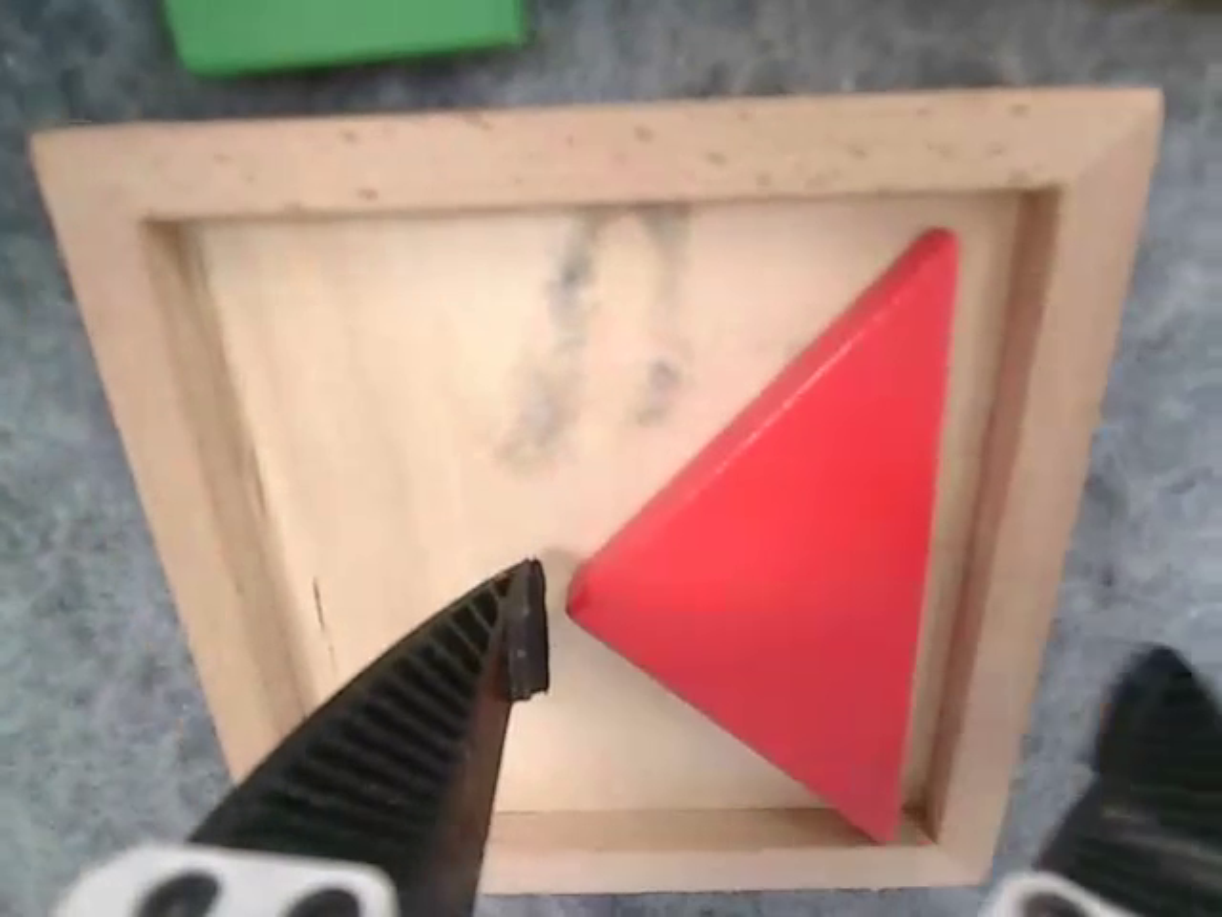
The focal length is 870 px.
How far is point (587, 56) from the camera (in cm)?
11.4
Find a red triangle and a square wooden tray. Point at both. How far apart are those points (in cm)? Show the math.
Red triangle: pixel (802, 554), depth ≈ 12.8 cm
Square wooden tray: pixel (575, 144), depth ≈ 10.9 cm
Offset across the image ≈ 6.3 cm
Depth offset = 12.8 - 10.9 = 1.9 cm
Total distance = sqrt(offset across the image^2 + depth offset^2) = sqrt(6.3^2 + 1.9^2) = 6.6 cm
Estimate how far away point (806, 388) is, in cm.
11.9
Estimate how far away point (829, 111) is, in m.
0.106
